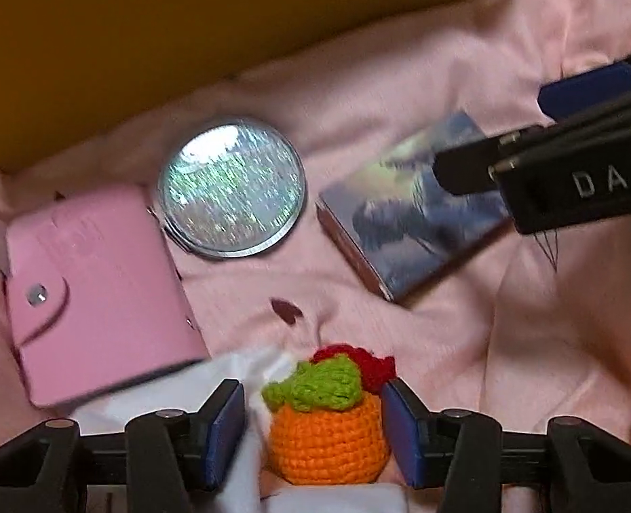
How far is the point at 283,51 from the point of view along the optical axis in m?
0.258

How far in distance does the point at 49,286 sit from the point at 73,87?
9.2cm

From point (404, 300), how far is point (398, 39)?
145mm

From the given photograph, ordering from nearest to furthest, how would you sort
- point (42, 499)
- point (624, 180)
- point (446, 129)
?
1. point (42, 499)
2. point (624, 180)
3. point (446, 129)

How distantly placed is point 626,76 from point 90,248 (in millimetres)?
246

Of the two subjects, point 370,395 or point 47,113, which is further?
point 47,113

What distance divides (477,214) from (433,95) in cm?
7.3

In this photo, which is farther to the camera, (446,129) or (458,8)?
(458,8)

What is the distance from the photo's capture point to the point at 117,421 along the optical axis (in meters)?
0.164

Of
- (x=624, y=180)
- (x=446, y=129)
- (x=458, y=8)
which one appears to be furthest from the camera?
(x=458, y=8)

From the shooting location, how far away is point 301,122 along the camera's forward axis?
9.97 inches

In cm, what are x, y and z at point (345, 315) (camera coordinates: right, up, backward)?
(1.2, -2.4, -20.8)

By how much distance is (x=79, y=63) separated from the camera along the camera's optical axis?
0.650 feet

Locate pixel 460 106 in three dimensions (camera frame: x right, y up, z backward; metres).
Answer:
(0.076, 0.079, -0.252)

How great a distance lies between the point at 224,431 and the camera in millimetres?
112

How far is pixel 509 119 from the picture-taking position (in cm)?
24.8

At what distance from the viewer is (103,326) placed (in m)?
0.193

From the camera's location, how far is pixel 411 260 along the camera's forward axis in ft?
0.708

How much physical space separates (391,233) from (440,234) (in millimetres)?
22

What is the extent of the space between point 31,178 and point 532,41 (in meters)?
0.286

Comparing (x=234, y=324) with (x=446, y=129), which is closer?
(x=234, y=324)

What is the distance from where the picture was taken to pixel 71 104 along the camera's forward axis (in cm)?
21.7

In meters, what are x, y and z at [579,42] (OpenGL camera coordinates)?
(0.157, 0.128, -0.253)
